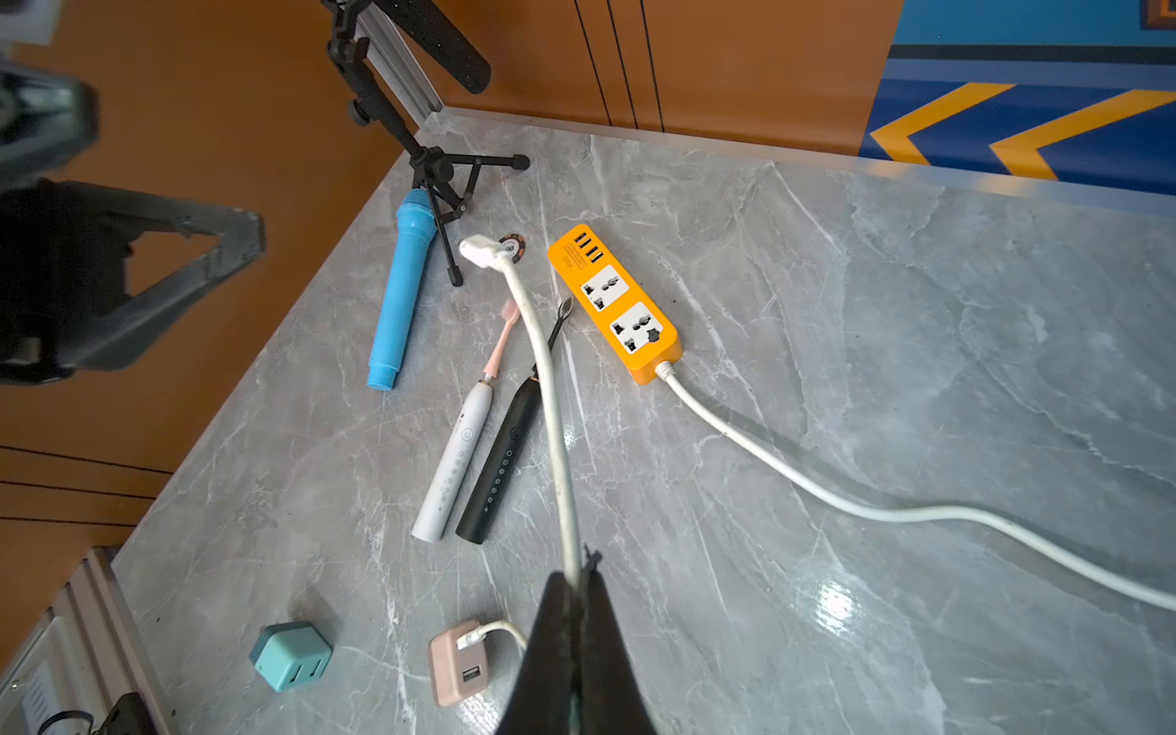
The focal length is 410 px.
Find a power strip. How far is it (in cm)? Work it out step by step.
Position in the image: (634, 327)
Edges: (592, 318), (639, 285)
Size in pixels = √((639 − 592)² + (318 − 285)²) = 57 px
Physical size ≈ 4.9 cm
Depth = focal length × physical size ÷ size in pixels = 410 × 4.9 ÷ 57 = 35.2 cm
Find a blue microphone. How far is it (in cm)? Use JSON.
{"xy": [414, 215], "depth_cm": 48.4}
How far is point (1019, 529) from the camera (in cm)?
23.5
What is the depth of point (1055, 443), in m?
0.250
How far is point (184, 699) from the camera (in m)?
0.394
